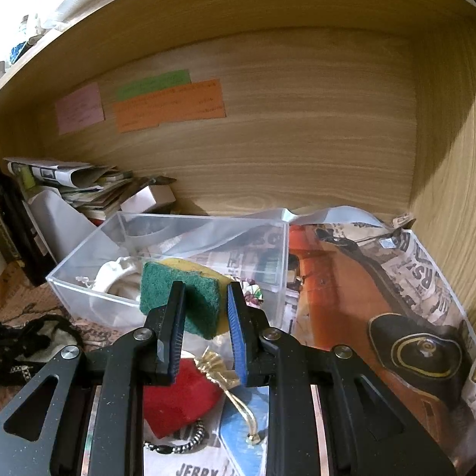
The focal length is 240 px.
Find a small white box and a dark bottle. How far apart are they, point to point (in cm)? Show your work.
Small white box: pixel (153, 197), depth ≈ 37.4 cm
Dark bottle: pixel (9, 209), depth ≈ 30.3 cm
Difference in the image plane ≈ 25.3 cm
Depth difference = 37.4 - 30.3 = 7.1 cm
Total distance = √(difference in the image plane² + depth difference²) = √(25.3² + 7.1²) = 26.3 cm
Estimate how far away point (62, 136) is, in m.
0.451
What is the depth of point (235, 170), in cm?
38.0
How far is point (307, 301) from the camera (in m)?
0.255
